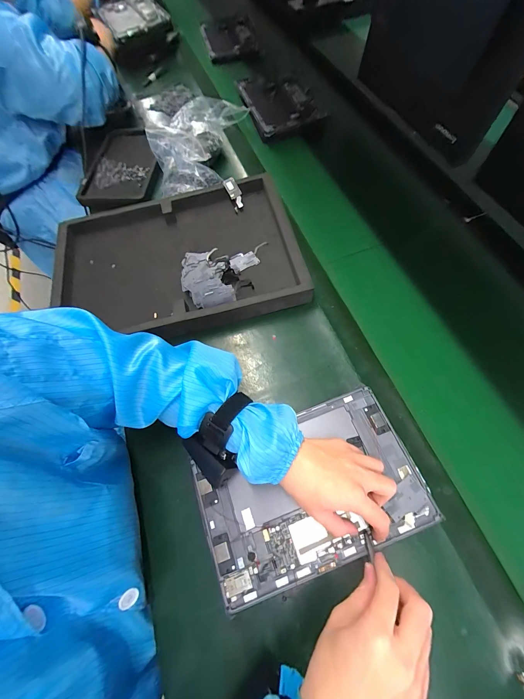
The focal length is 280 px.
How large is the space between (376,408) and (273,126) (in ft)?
2.234

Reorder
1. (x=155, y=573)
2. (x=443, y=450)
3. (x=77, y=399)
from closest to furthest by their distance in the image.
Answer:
(x=77, y=399), (x=155, y=573), (x=443, y=450)

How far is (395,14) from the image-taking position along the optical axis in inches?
21.87

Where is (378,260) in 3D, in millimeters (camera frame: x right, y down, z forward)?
(219, -167, 529)

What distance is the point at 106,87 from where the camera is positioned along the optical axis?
585 millimetres

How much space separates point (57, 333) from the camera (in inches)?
10.43

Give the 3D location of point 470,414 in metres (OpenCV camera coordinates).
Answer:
(0.307, 0.096, 0.415)

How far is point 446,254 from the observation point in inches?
22.88

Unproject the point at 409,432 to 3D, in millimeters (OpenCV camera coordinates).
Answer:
(194, 109, 371)

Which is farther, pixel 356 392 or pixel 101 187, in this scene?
pixel 101 187

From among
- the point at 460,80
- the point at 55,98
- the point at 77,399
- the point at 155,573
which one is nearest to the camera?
the point at 77,399

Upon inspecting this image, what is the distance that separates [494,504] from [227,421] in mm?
370

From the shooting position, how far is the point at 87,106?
2.001ft

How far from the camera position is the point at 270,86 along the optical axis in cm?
76.7

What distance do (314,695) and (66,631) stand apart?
20.8 cm

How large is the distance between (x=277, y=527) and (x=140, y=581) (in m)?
0.153

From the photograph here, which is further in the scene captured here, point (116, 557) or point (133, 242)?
point (133, 242)

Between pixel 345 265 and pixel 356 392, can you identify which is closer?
pixel 356 392

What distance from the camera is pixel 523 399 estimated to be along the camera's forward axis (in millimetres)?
500

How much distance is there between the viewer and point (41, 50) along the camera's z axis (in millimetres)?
495

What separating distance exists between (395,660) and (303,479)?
0.137m

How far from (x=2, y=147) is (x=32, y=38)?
0.893 feet

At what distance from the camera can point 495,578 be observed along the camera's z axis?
30.4 cm
